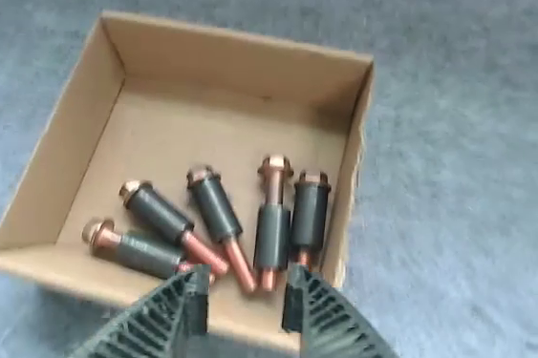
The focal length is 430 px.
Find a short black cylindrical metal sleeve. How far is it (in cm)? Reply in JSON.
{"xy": [271, 253], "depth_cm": 22.2}
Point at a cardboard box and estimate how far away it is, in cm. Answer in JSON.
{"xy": [162, 97], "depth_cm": 27.7}
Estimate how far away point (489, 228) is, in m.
0.238
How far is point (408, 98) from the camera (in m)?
0.271
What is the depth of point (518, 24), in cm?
28.6
